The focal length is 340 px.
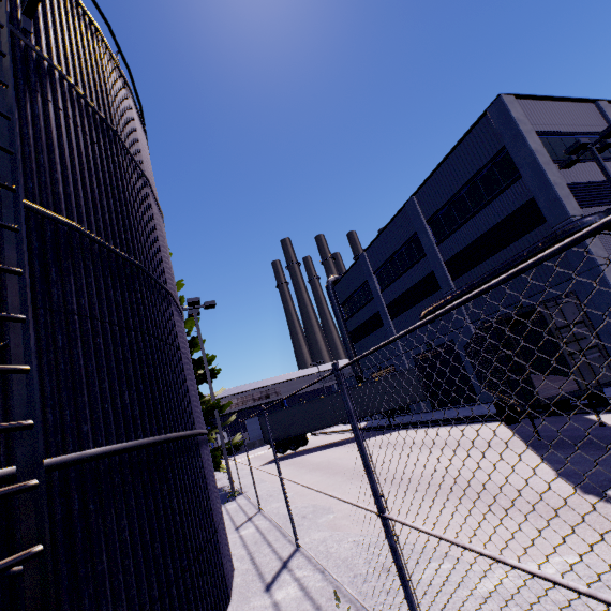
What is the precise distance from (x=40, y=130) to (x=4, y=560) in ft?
17.3

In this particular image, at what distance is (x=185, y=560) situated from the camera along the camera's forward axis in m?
4.73

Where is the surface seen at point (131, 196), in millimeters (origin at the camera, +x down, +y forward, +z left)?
(-2194, 6941, 3536)

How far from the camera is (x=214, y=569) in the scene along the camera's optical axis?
560cm

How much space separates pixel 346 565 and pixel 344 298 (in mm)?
32368

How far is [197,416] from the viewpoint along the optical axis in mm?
7334

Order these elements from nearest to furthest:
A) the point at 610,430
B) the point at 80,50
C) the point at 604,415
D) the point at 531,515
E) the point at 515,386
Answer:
the point at 531,515 < the point at 80,50 < the point at 515,386 < the point at 610,430 < the point at 604,415

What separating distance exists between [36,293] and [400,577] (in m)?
5.03

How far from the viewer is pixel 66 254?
452cm

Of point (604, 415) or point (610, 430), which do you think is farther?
point (604, 415)

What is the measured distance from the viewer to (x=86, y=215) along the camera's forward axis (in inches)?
204

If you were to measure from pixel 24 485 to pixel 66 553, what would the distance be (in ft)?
3.28

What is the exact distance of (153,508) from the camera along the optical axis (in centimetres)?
445

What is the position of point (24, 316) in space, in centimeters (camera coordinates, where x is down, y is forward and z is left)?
(11, 328, 274)

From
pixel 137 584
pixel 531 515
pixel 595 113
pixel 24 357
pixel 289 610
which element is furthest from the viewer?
pixel 595 113

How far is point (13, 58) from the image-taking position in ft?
16.2

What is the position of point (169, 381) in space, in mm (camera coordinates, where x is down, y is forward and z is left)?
(1367, 6079, 2448)

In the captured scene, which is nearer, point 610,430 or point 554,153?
point 610,430

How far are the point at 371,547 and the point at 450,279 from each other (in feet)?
65.9

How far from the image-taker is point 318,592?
5355 millimetres

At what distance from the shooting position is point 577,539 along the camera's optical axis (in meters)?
5.02

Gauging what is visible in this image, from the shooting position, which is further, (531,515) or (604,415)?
(604,415)

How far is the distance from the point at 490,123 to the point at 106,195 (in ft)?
67.5
